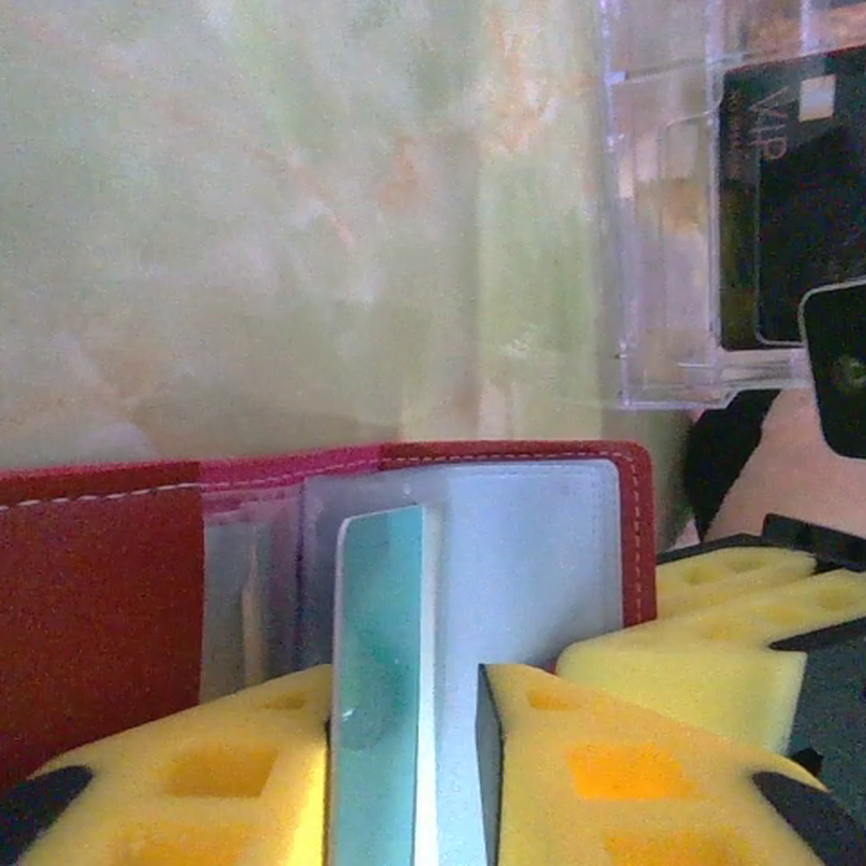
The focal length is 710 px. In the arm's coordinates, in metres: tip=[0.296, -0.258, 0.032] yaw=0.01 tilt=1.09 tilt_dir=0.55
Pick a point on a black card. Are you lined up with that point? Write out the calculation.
Black card: at (827, 179)
Where the gripper would land, going straight down: (417, 654)
Offset right in the picture ≈ 0.167 m
Offset up in the picture ≈ 0.103 m
Picture right, in the arm's axes = (cos(yaw), sin(yaw)) = (cos(0.01), sin(0.01)) = (1.000, 0.010)
Picture up, in the arm's axes = (-sin(yaw), cos(yaw)) = (-0.010, 1.000)
Move = offset right × picture right + offset up × picture up = 0.167 × (1.000, 0.010) + 0.103 × (-0.010, 1.000) = (0.166, 0.105) m
Target = tip + move = (0.296, -0.258) + (0.166, 0.105) = (0.462, -0.153) m
Length of the move = √(0.166² + 0.105²) = 0.196 m
Lined up (within 0.02 m)? 0.196 ≥ 0.02, so no
